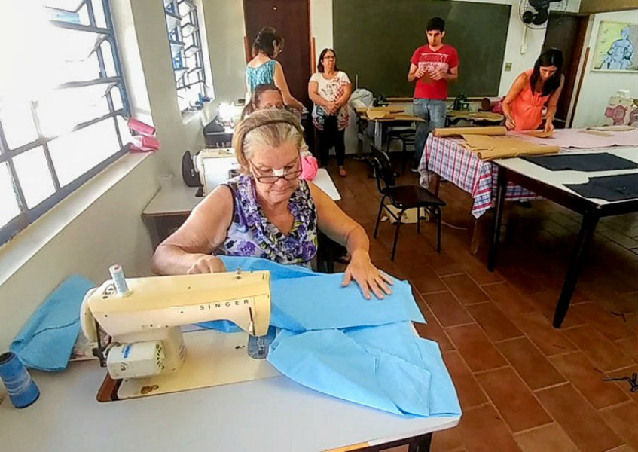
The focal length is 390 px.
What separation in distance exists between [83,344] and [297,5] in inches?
196

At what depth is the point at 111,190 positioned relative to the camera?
1.63m

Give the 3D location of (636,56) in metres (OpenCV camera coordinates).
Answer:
(5.10, -2.72, 6.24)

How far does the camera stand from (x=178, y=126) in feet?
9.29

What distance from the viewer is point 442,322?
2.21m

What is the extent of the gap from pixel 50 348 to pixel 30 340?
6 cm

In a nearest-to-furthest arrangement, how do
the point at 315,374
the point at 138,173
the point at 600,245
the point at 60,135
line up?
the point at 315,374 < the point at 60,135 < the point at 138,173 < the point at 600,245

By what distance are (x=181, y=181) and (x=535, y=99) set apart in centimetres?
276

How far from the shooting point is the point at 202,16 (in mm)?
4488

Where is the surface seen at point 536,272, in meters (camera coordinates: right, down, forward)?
(1.50, 0.32, 2.68)

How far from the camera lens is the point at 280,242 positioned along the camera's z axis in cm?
137

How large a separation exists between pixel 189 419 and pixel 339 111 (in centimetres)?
429

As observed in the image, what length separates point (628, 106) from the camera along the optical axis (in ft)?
18.7

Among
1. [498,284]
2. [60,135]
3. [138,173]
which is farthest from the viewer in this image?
[498,284]

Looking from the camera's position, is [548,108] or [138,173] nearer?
[138,173]

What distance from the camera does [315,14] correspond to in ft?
16.1

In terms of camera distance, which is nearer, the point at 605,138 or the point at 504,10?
the point at 605,138

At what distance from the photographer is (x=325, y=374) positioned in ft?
2.72

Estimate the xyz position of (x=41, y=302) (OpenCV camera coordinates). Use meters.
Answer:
(-0.78, 0.21, 1.09)

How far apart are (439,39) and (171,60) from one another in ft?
8.23

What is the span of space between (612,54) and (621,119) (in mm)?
1275

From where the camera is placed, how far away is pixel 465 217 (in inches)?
141

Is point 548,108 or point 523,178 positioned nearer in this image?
point 523,178
